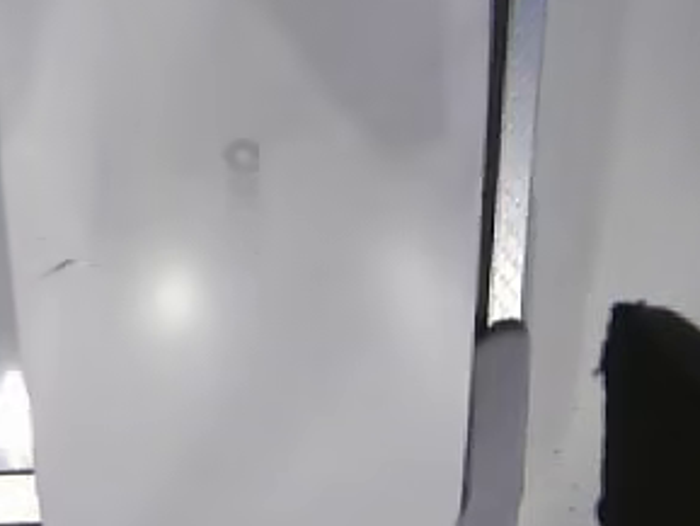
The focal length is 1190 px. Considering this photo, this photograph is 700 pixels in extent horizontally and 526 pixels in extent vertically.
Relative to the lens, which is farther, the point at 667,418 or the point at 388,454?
the point at 388,454

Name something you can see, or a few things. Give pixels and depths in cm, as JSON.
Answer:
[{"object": "eraser", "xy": [241, 105], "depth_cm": 15.0}]

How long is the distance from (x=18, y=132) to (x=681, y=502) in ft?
0.296

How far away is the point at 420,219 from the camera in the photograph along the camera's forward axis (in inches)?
6.27

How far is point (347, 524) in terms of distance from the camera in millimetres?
184

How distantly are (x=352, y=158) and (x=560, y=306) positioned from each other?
0.074 meters

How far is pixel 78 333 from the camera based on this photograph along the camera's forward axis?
162mm

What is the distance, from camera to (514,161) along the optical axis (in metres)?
0.191

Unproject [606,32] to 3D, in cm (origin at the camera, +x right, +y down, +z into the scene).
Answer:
(4.1, -3.7, 19.2)

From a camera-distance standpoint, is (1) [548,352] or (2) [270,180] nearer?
(2) [270,180]

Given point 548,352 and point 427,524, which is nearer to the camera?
point 427,524

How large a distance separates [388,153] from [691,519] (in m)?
0.066

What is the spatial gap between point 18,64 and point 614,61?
0.098 metres

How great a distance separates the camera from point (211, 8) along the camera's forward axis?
145 millimetres

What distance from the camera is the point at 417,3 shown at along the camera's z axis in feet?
0.485

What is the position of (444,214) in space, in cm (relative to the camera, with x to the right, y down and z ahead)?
(1.3, -0.7, 15.9)

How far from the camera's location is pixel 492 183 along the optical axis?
0.627 feet

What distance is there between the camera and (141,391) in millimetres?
167
